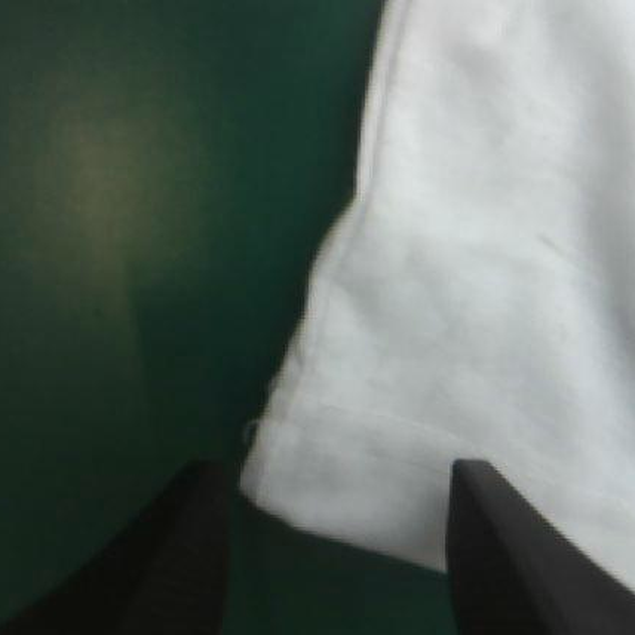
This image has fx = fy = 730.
> Is the separation between the cloth at pixel (564,293) and the tool tip below 120 millimetres?
Yep.
